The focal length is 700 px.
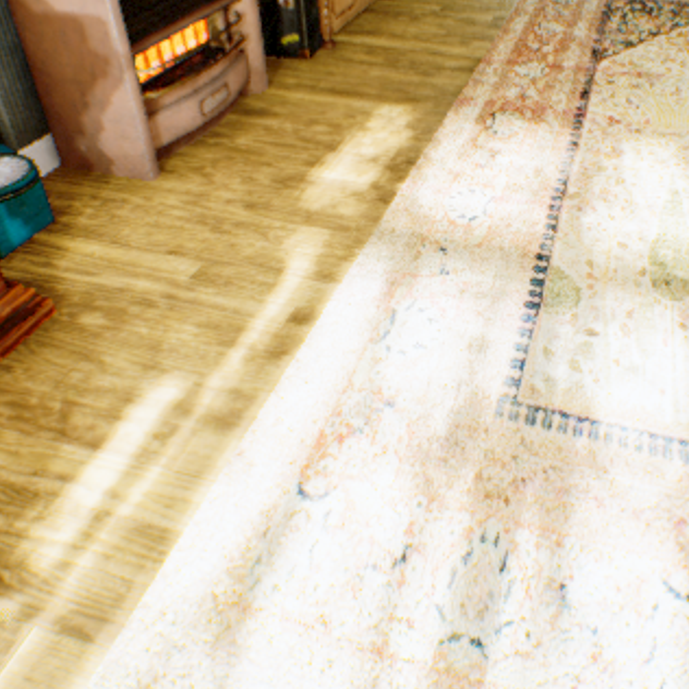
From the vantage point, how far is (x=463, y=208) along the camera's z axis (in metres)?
2.99

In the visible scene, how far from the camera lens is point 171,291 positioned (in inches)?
109

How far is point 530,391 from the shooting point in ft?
7.15

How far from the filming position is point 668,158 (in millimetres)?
3231

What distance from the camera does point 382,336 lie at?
242 cm

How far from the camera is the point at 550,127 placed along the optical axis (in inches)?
140

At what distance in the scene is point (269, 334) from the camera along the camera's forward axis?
253 centimetres

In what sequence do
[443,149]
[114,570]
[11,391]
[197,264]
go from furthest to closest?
[443,149] → [197,264] → [11,391] → [114,570]

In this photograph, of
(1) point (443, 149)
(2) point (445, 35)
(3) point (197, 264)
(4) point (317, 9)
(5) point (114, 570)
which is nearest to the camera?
(5) point (114, 570)

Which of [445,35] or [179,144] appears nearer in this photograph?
[179,144]

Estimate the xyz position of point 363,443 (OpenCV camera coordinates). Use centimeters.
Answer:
(7, 28, 210)

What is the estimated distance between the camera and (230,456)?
7.07 ft

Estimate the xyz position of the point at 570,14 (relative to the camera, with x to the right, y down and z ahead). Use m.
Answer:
(1.78, -2.61, 5.02)

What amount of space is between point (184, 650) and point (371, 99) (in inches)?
125

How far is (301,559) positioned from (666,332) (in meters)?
1.42

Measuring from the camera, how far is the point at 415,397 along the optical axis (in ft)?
7.21

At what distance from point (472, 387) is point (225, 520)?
814mm

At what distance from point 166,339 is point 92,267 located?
23.1 inches

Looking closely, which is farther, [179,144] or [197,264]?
[179,144]

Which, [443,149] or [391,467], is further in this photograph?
[443,149]

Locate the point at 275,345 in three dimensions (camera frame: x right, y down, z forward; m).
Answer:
(-0.22, -0.01, 2.49)

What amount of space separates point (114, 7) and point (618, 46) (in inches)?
131

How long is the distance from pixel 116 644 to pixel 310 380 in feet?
2.84
